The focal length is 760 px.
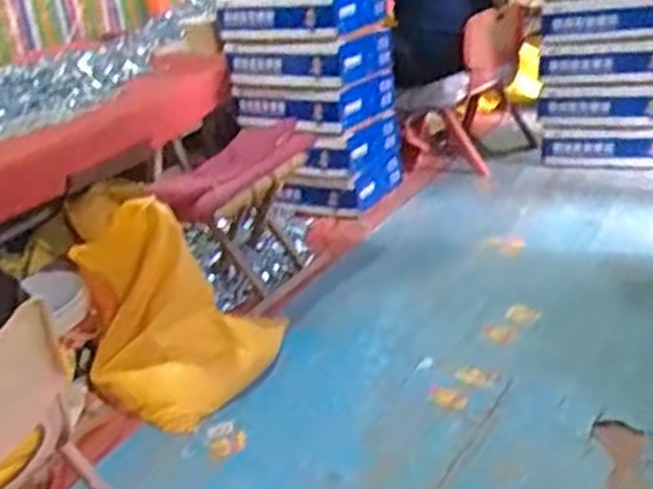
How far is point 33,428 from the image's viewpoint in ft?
3.338

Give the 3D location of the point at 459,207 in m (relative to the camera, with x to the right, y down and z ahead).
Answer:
(0.371, -0.104, 2.124)

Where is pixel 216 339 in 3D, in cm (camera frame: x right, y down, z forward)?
(-22.1, 19.1, 153.1)

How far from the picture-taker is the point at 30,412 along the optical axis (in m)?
1.004

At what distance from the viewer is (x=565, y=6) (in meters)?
2.077

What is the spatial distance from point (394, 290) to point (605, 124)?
0.872 meters

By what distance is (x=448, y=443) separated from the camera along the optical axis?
1.332 metres

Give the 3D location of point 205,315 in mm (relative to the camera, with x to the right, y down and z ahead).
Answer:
(-243, 142, 1522)

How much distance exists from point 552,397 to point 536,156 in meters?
1.132

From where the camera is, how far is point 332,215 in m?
2.079

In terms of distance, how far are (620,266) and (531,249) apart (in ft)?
0.749

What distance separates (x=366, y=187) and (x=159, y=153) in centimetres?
57.7

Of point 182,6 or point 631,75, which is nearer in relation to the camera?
point 631,75

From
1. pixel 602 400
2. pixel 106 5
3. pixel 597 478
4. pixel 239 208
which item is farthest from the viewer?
pixel 106 5

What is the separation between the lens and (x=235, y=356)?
152.1cm

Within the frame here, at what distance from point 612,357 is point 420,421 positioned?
0.402 metres

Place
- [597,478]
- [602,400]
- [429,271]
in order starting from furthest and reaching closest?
[429,271] > [602,400] > [597,478]

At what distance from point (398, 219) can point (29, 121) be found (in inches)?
38.15

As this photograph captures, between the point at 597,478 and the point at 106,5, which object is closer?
the point at 597,478

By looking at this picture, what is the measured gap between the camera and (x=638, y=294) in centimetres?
161.5

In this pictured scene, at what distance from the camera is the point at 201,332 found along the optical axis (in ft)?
4.993

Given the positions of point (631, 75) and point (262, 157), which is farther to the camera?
point (631, 75)

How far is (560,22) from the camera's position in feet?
6.901
